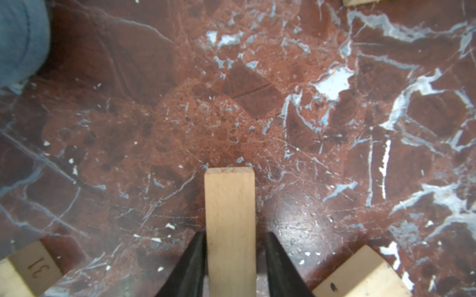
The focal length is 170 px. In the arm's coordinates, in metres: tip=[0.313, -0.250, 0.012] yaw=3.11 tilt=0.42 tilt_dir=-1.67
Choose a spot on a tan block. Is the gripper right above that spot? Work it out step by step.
Tan block: pixel (230, 205)
Going straight down, the gripper lands at: (235, 244)
Offset right in the image ≈ -0.003 m
Offset up in the image ≈ 0.025 m
Image right, in the arm's axes = (cos(yaw), sin(yaw)) = (cos(3.11), sin(3.11)) = (-1.000, 0.032)
Image up, in the arm's axes = (-sin(yaw), cos(yaw)) = (-0.032, -1.000)
Move = offset right · image right + offset up · image up = -0.003 · (-1.000, 0.032) + 0.025 · (-0.032, -1.000) = (0.002, -0.025) m
Goal = tip + move = (0.313, -0.250) + (0.002, -0.025) = (0.315, -0.275) m
Length of the move = √(0.002² + (-0.025)²) = 0.025 m
Lined up (within 0.02 m)? 0.025 ≥ 0.02, so no
